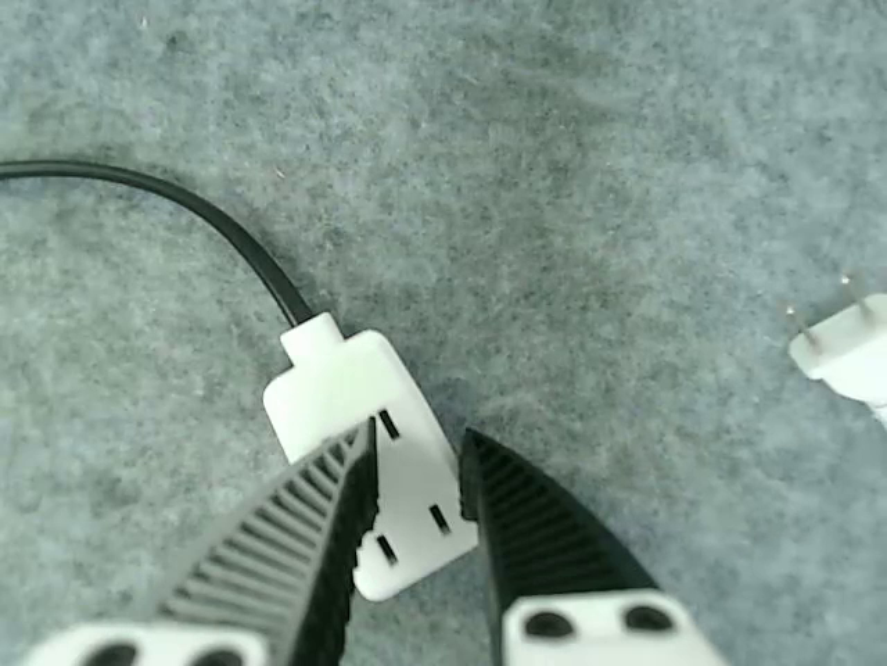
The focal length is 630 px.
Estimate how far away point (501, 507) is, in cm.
10.0
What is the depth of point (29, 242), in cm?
12.9
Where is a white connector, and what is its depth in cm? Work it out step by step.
Position in the image: (343, 382)
Edges: (302, 325), (433, 572)
Size in the image = sqrt((433 - 302)**2 + (572 - 325)**2) = 280 px
True size ~ 5.7 cm
Depth = focal length * true size / size in the image = 630 * 5.7 / 280 = 12.8 cm
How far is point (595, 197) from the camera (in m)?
0.149
